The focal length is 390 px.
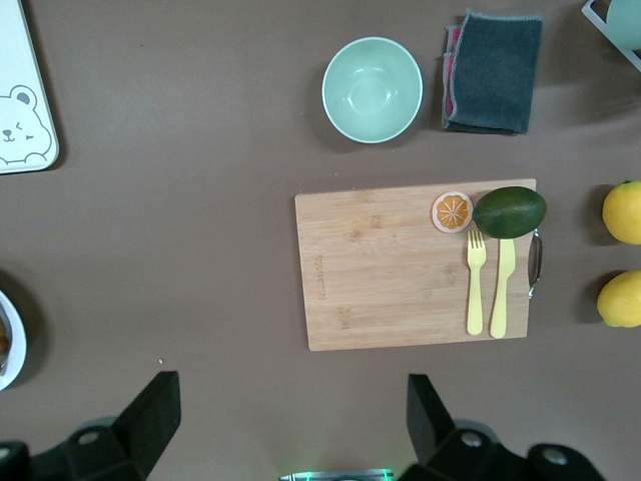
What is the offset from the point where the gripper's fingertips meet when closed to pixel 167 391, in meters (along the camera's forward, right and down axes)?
(-0.026, -0.045, -0.006)

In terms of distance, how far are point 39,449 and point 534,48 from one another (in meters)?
0.973

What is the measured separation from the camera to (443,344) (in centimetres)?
59.5

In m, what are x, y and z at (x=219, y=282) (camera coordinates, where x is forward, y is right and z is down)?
(0.580, -0.154, 0.060)

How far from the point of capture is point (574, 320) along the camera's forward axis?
58.1 centimetres

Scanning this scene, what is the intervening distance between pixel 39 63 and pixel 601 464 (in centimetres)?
104.7

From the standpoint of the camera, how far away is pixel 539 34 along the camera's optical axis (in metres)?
0.474

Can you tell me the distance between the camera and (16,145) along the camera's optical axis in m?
0.534

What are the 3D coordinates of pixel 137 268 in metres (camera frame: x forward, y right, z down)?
(0.578, -0.278, 0.039)

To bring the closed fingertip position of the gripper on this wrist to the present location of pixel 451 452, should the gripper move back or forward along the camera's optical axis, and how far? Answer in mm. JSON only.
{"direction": "back", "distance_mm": 64}

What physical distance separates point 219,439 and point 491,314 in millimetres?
484

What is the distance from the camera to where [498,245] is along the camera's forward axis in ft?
1.777

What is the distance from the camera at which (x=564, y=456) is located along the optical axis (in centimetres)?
9.4

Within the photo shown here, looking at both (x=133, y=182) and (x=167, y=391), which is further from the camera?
(x=133, y=182)

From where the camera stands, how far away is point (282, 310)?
588mm

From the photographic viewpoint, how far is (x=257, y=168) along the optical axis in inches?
21.22

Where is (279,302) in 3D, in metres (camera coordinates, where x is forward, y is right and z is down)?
(0.585, -0.065, 0.090)

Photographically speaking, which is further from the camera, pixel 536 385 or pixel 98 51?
pixel 536 385

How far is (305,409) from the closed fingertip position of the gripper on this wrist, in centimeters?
51.2

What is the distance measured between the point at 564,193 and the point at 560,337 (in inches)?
8.68

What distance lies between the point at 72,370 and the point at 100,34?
1.663ft

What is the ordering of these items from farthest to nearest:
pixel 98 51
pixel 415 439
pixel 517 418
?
pixel 517 418 > pixel 98 51 > pixel 415 439

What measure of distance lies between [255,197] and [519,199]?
344 millimetres

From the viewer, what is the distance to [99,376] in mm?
623

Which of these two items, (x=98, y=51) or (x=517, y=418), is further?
(x=517, y=418)

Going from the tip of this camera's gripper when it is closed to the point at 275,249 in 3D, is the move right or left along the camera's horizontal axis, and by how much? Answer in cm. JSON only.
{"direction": "left", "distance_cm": 5.8}

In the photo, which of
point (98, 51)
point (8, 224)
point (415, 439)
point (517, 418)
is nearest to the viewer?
point (415, 439)
